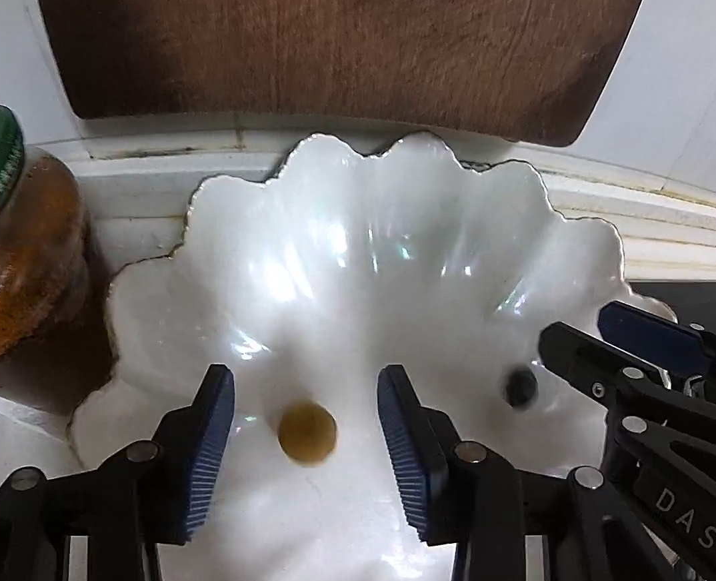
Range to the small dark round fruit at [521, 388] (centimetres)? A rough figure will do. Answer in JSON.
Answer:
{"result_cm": 22}
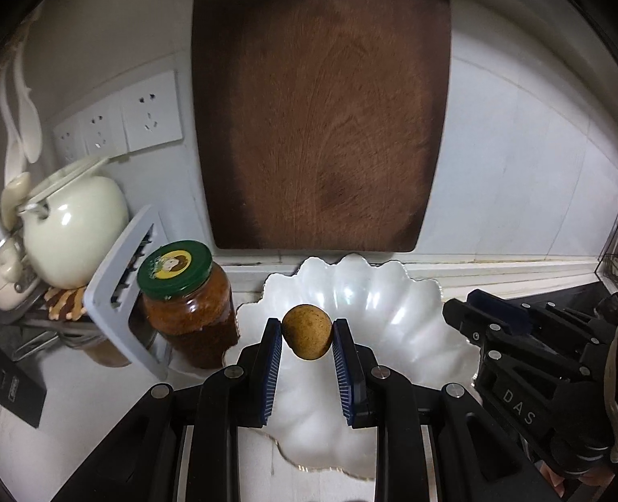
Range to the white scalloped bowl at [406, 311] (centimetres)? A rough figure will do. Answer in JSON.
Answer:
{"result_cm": 33}
